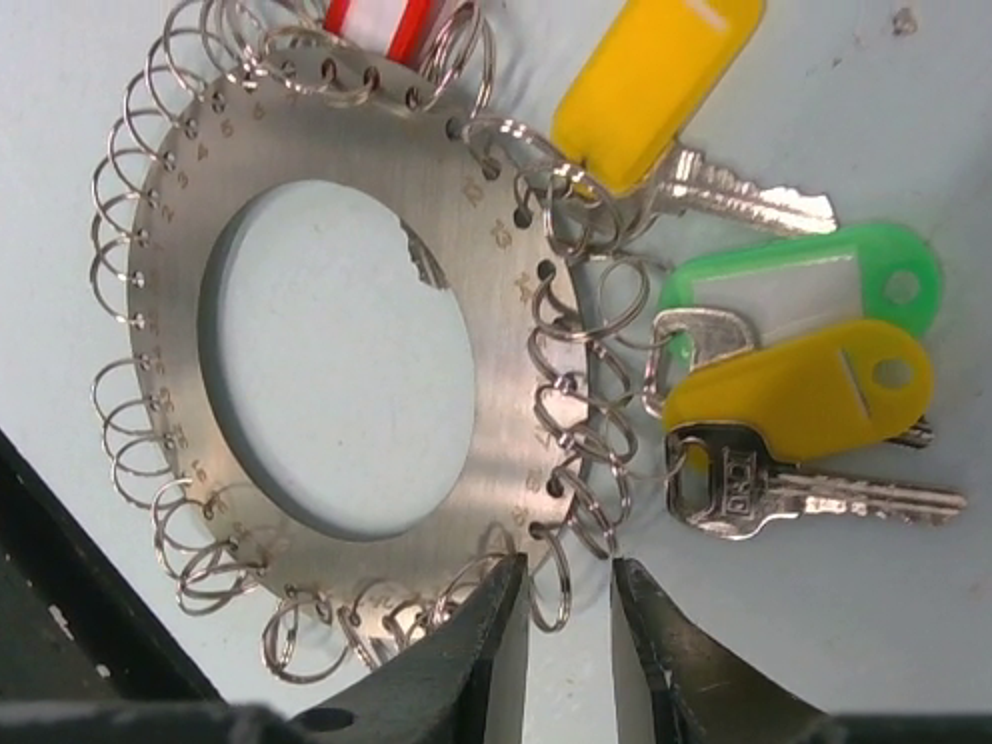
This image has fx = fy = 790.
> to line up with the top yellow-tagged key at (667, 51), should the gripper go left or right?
right
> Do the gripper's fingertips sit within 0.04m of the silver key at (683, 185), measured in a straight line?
No
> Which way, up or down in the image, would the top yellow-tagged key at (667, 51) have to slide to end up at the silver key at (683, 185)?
down
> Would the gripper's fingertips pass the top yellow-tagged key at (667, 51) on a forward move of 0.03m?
No
